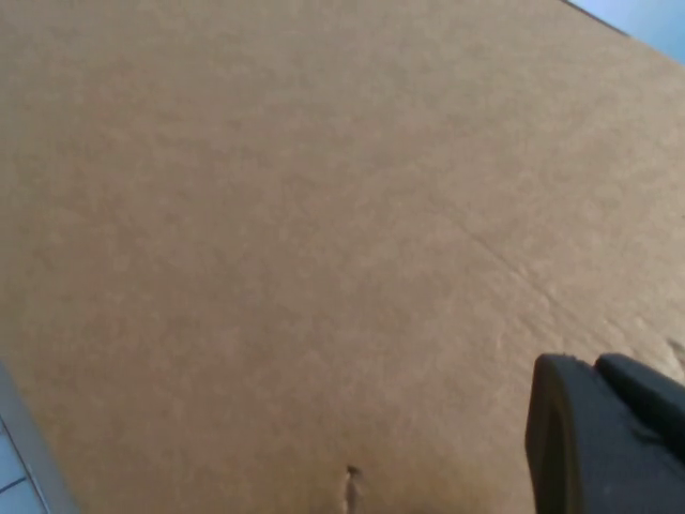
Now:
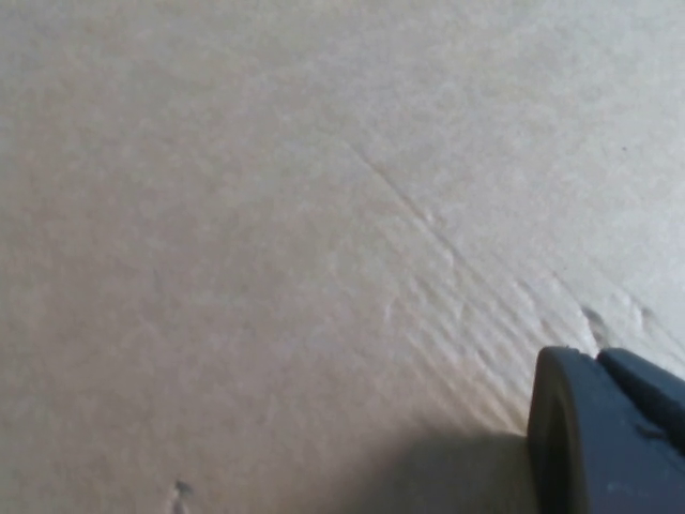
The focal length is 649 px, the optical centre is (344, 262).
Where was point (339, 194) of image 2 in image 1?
[448, 257]
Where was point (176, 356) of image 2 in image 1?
[335, 375]
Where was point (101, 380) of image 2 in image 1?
[281, 393]
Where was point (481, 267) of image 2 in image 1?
[572, 308]
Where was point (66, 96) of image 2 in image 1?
[235, 198]
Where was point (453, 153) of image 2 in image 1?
[537, 224]
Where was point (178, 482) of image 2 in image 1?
[349, 467]
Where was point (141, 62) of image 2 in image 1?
[286, 172]
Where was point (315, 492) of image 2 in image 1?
[457, 476]
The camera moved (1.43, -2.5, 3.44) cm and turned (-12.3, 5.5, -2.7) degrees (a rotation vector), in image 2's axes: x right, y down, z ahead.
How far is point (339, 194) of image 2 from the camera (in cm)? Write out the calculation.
In image 1: (448, 257)
Lens distortion: small
Corrected for the turn = (448, 257) rotated by (12.3, -5.5, 2.7) degrees = (390, 120)
Parallax in y = 120 − 194 = -74 px
Pixels from centre = 120 − 262 = -142 px
Depth = (focal length × move down − pixels from centre × move ahead) ÷ parallax = (649 × (-2.5) − (-142) × 3.44) ÷ (-74) = (-1622.5 − (-488.48)) ÷ (-74) = -1134.02 ÷ (-74) = 15.3 cm
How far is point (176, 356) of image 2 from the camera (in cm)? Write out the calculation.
In image 1: (335, 375)
Lens distortion: small
Corrected for the turn = (335, 375) rotated by (12.3, -5.5, 2.7) degrees = (271, 233)
Parallax in y = 233 − 356 = -123 px
Pixels from centre = 233 − 262 = -29 px
Depth = (focal length × move down − pixels from centre × move ahead) ÷ parallax = (649 × (-2.5) − (-29) × 3.44) ÷ (-123) = (-1622.5 − (-99.76)) ÷ (-123) = -1522.74 ÷ (-123) = 12.4 cm
